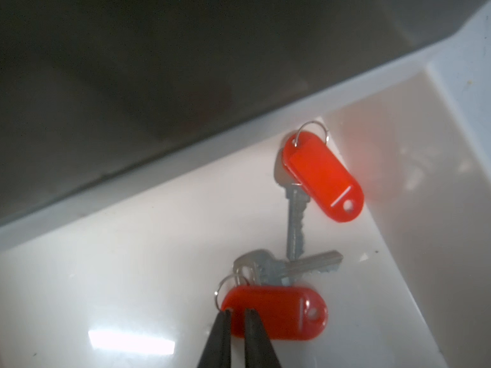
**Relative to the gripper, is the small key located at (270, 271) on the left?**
no

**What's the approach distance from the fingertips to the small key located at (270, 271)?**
2.0 centimetres

